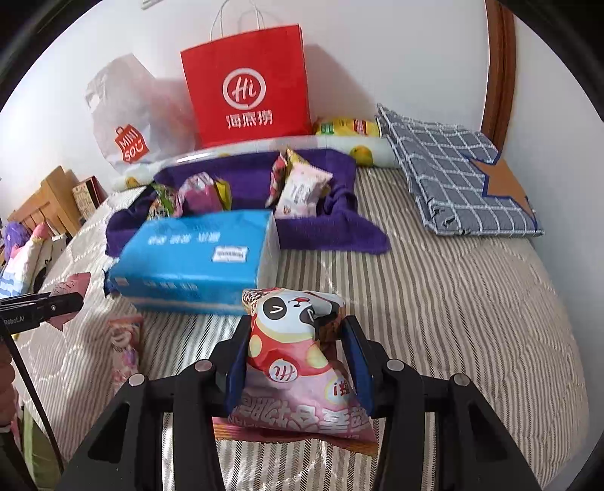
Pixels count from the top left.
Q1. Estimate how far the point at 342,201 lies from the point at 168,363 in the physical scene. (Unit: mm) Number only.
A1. 238

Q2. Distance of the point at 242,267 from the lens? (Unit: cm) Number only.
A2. 16.1

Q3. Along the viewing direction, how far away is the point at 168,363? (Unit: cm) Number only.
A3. 16.6

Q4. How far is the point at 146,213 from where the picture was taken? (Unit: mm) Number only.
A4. 323

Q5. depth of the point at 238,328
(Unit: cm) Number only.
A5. 9.8

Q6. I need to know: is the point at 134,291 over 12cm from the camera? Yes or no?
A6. yes

